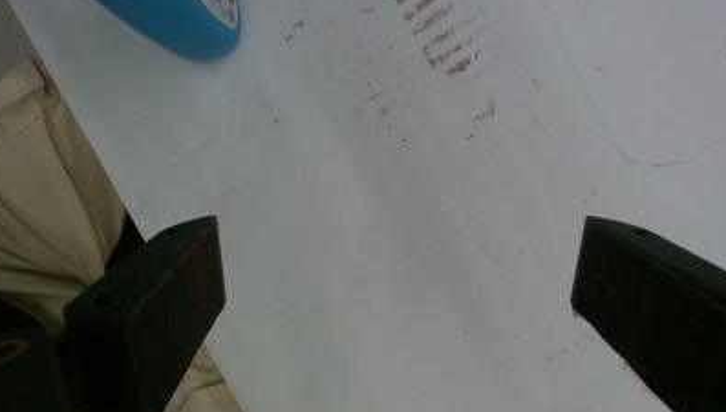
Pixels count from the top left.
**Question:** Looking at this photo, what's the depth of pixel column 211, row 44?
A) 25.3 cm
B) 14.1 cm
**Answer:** A) 25.3 cm

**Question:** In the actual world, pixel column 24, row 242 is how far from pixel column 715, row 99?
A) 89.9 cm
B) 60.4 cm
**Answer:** B) 60.4 cm

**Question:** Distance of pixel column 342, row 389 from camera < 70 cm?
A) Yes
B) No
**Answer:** A) Yes

